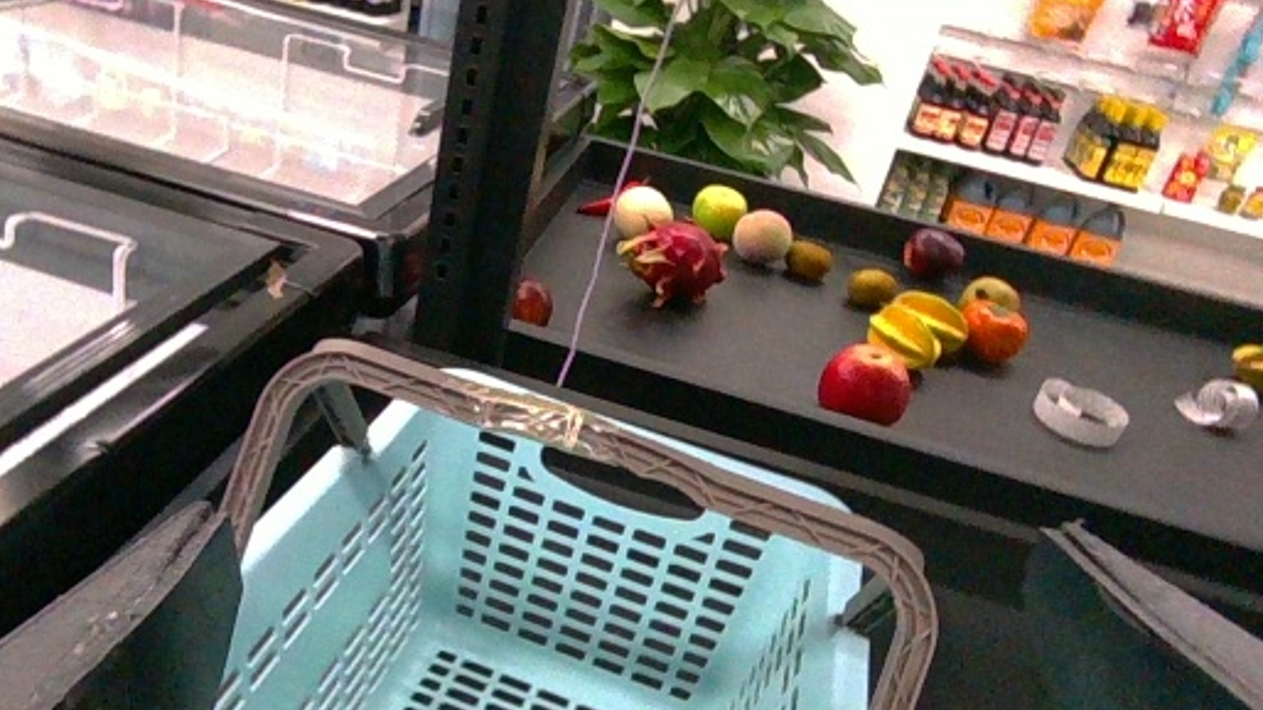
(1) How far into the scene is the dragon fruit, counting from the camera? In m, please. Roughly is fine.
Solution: 1.24 m.
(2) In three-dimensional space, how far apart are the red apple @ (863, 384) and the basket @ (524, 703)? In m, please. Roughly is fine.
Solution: 0.58 m.
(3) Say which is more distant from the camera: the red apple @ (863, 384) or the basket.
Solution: The red apple.
